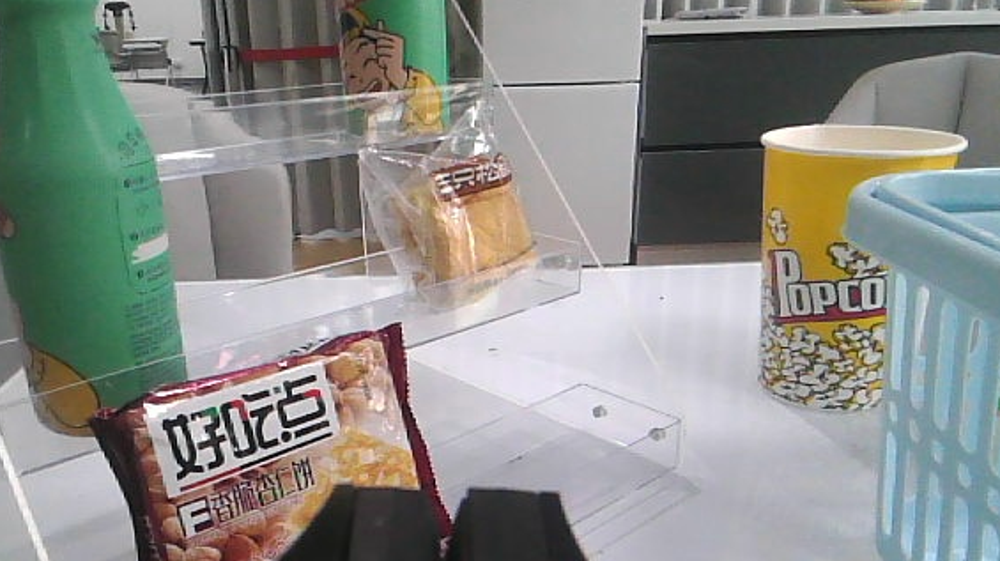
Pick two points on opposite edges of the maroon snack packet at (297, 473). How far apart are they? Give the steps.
Real size: about 13.4 cm
Edges: (136, 526), (418, 434)
Size in the image = sqrt((418 - 136)^2 + (526 - 434)^2) = 297 px
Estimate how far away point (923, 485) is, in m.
0.370
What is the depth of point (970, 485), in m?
0.333
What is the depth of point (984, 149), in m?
1.525
